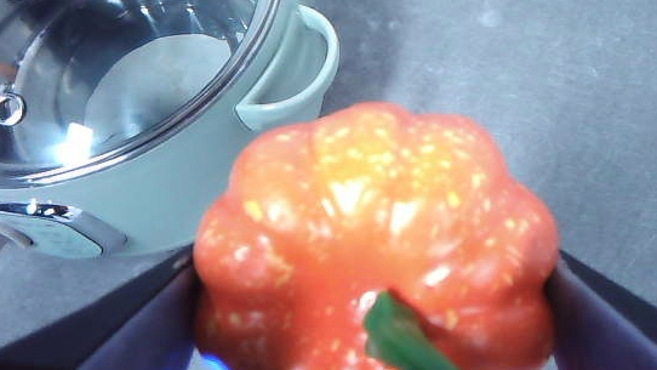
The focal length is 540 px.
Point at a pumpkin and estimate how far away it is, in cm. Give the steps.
Pixel: (375, 273)
Edge pixels: (199, 273), (549, 273)
Size in pixels = 549 - 199 = 350 px
Physical size ≈ 6.6 cm
Depth = focal length × physical size / size in pixels = 540 × 6.6 / 350 = 10.2 cm
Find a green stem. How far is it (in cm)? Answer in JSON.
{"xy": [430, 358], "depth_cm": 8.4}
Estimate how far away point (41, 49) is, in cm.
40.4
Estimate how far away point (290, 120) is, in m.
0.31
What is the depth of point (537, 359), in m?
0.10
